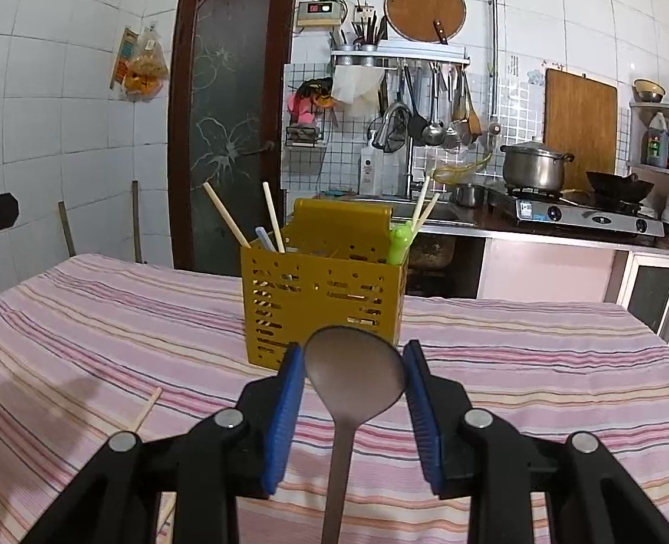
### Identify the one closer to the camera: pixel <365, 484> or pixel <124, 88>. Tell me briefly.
Out of pixel <365, 484> and pixel <124, 88>, closest to the camera is pixel <365, 484>.

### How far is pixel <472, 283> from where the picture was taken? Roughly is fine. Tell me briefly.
Looking through the camera, pixel <472, 283> is about 112 cm away.

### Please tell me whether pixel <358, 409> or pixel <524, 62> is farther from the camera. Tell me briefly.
Out of pixel <358, 409> and pixel <524, 62>, the one further from the camera is pixel <524, 62>.

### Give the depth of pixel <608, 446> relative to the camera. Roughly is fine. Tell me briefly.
The distance from the camera to pixel <608, 446> is 22 cm.

